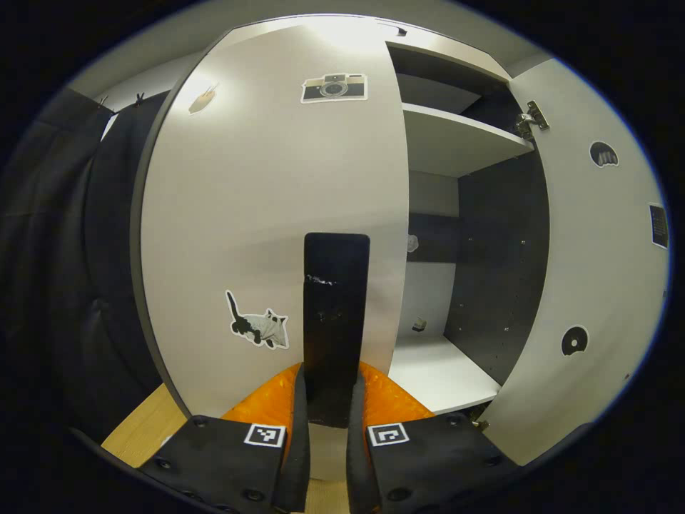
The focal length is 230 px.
Pick the farther one: the open cabinet at [461, 143] or the spot at pixel [415, 320]. Reply in plain English.
Of the open cabinet at [461, 143] and the spot at pixel [415, 320], the more distant from the viewpoint is the spot at pixel [415, 320].
How far into the scene is the spot at pixel [270, 298], counting from the camera? Reply in plain English.
The camera sees the spot at pixel [270, 298] at a depth of 16.2 centimetres.
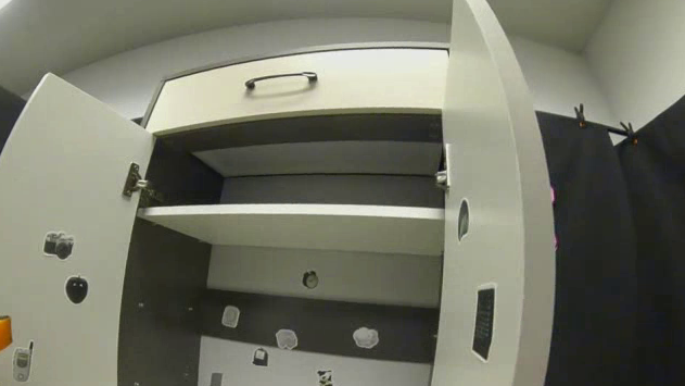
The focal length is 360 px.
Pick the farther one: the spot at pixel [518, 156] or the spot at pixel [101, 190]. Reply in plain English.
Of the spot at pixel [518, 156] and the spot at pixel [101, 190], the more distant from the viewpoint is the spot at pixel [101, 190].
How far into the scene is the spot at pixel [309, 362], counting from the camera? Reply in plain English.
The camera sees the spot at pixel [309, 362] at a depth of 59.3 centimetres.
